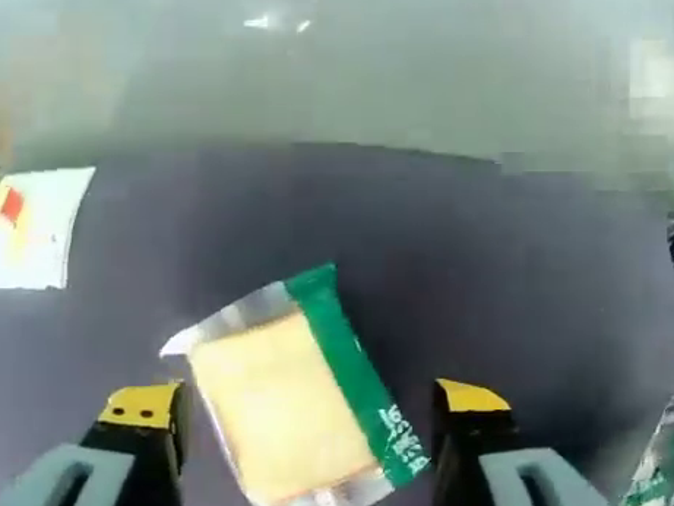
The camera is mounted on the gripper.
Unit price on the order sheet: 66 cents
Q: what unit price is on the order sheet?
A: The unit price is 66 cents.
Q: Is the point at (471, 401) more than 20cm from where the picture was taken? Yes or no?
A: No
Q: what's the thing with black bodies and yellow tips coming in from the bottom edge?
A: A robot gripper's fingers
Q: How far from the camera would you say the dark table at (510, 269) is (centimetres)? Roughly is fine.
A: 25cm
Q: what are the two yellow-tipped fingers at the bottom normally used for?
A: Gripping and picking up objects
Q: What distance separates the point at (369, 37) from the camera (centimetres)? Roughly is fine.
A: 18cm
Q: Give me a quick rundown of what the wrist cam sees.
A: A clear packet with a green strip and a flat, pale yellow square inside lies on a dark surface, near the two yellow-tipped gripper fingers. A white item with red and yellow marks is partly in view at the left edge, and part of another shiny, green-marked item shows at the lower right. The background at the top is blurry and greyish green.
